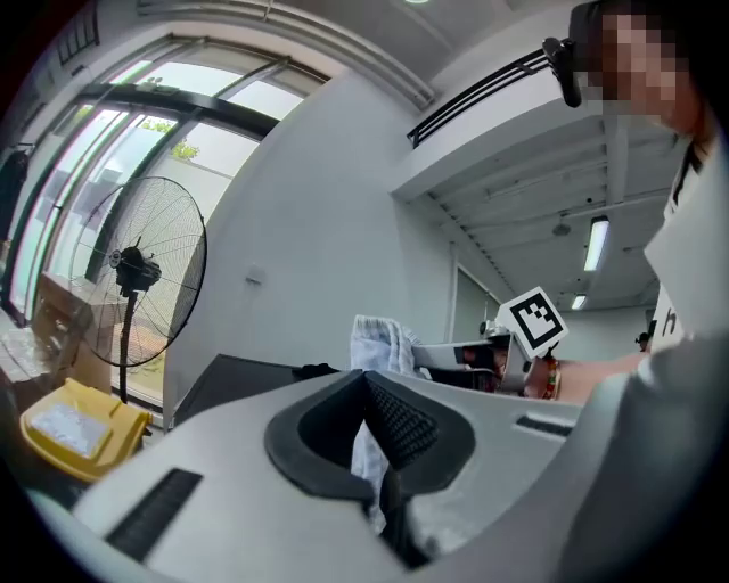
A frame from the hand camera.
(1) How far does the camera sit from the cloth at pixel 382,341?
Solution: 22.1 cm
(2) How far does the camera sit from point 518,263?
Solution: 250.5 cm
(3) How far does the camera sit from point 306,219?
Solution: 108.6 cm
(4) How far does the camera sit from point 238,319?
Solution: 82.1 cm
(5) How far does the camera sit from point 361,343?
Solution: 22.5 cm
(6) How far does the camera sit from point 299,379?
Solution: 55.4 cm
